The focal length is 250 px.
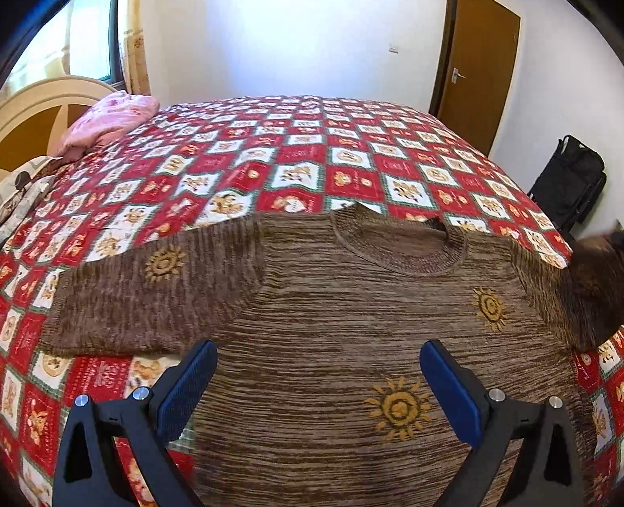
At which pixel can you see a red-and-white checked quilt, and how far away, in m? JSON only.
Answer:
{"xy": [298, 154], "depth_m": 0.453}

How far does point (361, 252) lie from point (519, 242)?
12.18 inches

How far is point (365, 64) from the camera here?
1617mm

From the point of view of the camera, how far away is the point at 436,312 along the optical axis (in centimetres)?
21.6

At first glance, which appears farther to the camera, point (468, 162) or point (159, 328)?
point (468, 162)

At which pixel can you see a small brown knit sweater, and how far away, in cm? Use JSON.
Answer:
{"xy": [335, 314], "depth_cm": 21.2}

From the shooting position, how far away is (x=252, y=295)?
219 millimetres

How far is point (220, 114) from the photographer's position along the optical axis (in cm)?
76.5

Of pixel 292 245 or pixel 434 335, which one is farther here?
pixel 292 245

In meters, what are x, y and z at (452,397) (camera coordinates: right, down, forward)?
(0.051, 0.051, 0.067)

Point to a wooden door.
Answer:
(475, 62)

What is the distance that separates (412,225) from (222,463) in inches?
12.77

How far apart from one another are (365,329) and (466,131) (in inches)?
102.73

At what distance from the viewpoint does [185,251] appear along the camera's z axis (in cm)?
25.9

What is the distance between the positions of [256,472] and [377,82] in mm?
2389

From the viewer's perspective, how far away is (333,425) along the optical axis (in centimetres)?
14.3

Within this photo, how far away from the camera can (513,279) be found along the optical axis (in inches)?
9.56

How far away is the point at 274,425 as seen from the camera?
14.1cm

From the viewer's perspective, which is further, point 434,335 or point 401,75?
point 401,75

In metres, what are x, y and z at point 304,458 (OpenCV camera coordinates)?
(-0.006, 0.139, 0.125)
